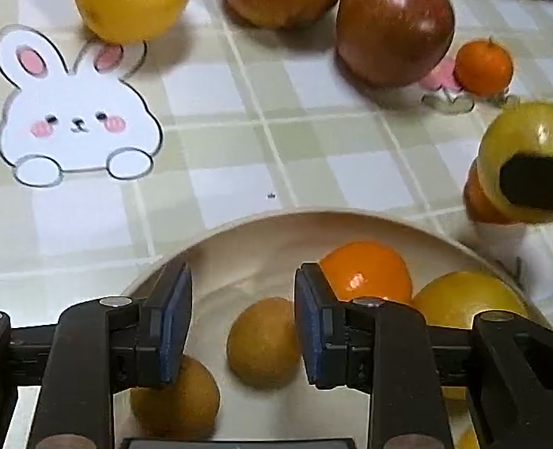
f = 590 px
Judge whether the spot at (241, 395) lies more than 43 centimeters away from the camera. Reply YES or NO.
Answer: NO.
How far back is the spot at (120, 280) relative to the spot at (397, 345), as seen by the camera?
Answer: Roughly 11.8 centimeters farther from the camera.
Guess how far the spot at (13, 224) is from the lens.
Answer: It's about 20.8 centimeters away.
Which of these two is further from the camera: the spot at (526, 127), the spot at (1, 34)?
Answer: The farther one is the spot at (1, 34).
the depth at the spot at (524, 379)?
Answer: The spot at (524, 379) sits about 7.9 centimeters away.
